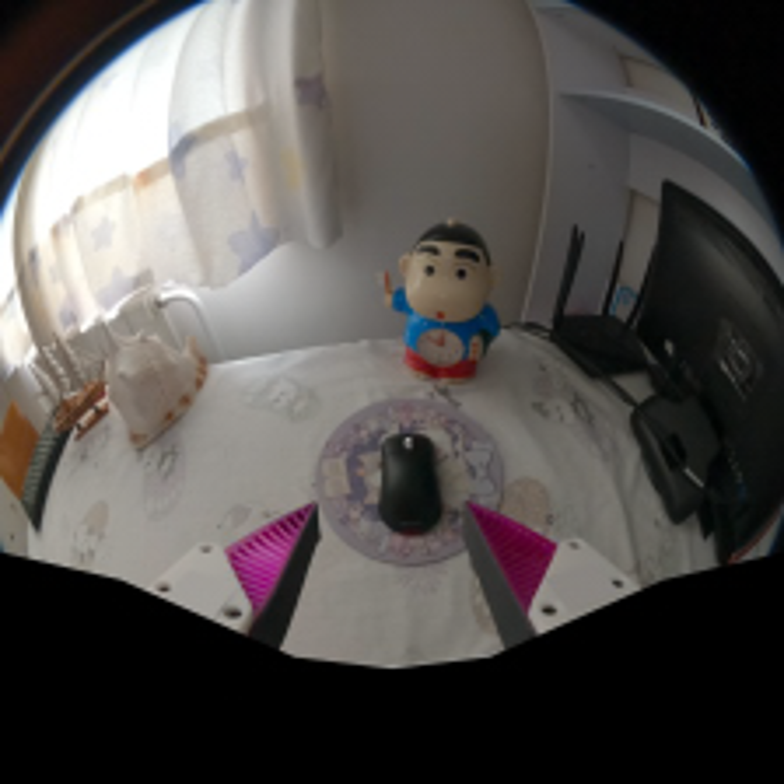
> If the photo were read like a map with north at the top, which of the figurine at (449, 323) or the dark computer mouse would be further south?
the dark computer mouse
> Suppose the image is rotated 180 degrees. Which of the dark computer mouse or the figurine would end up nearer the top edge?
the dark computer mouse
